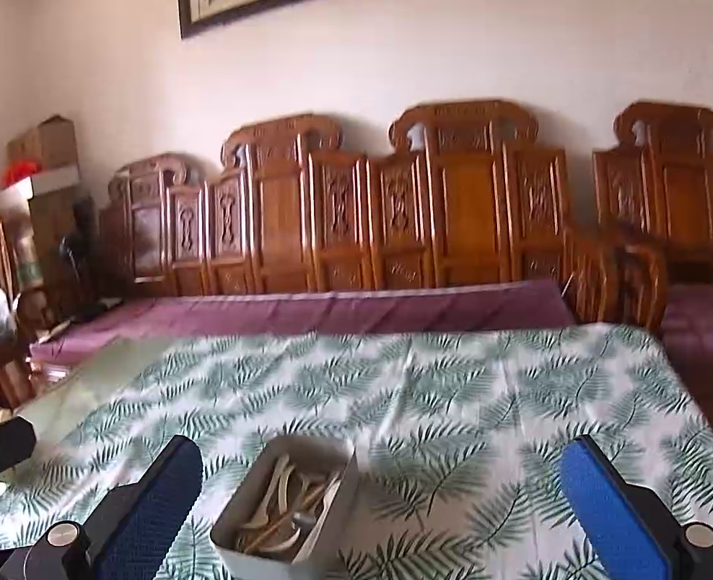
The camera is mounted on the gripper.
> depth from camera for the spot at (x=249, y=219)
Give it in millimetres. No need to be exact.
1725 mm
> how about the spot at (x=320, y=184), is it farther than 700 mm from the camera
Yes
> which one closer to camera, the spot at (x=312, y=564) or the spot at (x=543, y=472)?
The spot at (x=312, y=564)
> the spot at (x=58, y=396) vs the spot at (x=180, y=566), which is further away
The spot at (x=58, y=396)
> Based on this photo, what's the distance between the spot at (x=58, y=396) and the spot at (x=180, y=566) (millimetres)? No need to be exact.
659 mm
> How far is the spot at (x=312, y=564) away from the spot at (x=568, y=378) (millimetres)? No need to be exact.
522 mm
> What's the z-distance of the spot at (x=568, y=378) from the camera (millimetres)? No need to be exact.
684 mm
